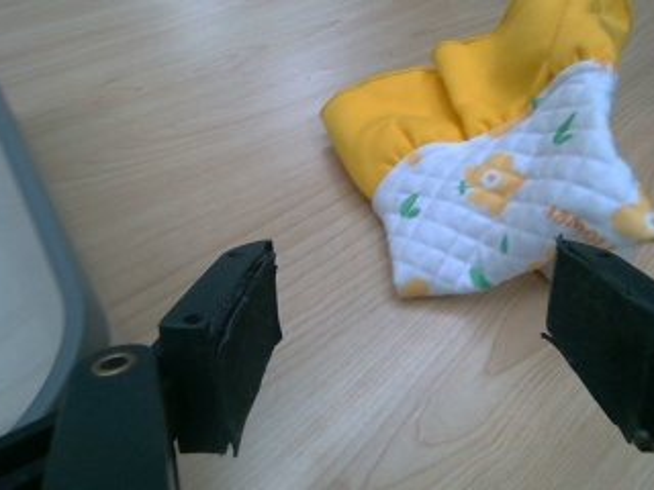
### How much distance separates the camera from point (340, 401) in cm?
roughly 18.3 cm

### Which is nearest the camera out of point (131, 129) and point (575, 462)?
point (575, 462)

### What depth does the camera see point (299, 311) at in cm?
roughly 20.9 cm

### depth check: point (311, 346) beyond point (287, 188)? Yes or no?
no

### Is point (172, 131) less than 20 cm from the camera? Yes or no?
no

